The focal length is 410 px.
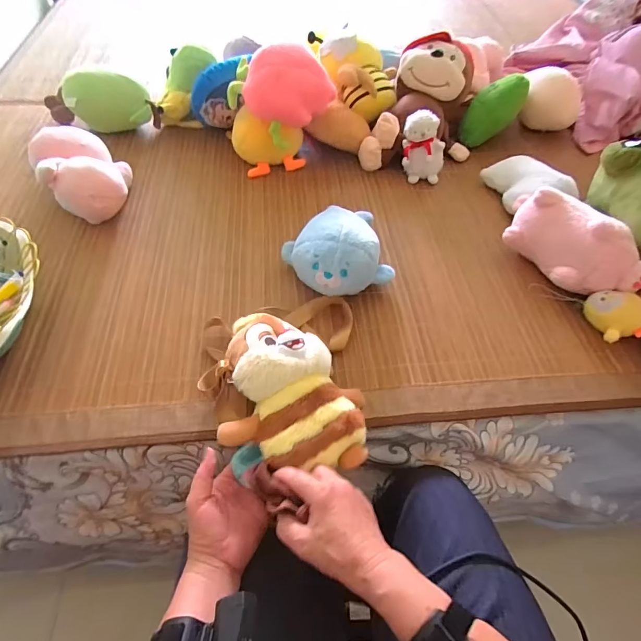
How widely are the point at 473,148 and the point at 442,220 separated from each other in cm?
29.3

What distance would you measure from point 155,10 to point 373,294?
1407 millimetres

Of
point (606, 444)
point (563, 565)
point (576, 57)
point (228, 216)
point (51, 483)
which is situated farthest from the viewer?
point (563, 565)

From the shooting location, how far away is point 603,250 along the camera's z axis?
0.620 meters

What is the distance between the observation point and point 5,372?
0.569 metres

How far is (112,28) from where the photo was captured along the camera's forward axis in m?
1.296

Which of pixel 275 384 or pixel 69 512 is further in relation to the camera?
pixel 69 512

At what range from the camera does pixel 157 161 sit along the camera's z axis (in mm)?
880

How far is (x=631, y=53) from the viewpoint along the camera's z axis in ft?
3.235

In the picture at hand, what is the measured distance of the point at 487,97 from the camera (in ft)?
2.955

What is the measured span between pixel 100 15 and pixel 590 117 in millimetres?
1509

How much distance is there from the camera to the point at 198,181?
33.10 inches

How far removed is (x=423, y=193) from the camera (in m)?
0.865

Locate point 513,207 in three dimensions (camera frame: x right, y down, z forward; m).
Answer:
(0.371, -0.217, 0.778)

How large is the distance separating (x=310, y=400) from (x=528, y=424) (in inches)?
12.98

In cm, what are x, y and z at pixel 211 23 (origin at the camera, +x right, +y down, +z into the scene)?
(-38.3, -104.3, 142.0)

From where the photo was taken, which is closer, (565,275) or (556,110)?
(565,275)

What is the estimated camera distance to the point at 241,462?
1.586ft

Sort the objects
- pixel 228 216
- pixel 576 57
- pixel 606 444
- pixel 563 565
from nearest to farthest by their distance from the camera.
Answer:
pixel 606 444 < pixel 228 216 < pixel 576 57 < pixel 563 565

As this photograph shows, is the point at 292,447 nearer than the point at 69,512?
Yes

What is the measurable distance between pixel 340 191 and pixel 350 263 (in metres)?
0.312

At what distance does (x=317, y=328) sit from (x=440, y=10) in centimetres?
151.2

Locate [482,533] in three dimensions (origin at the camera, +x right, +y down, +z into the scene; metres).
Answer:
(0.187, 0.245, 0.466)
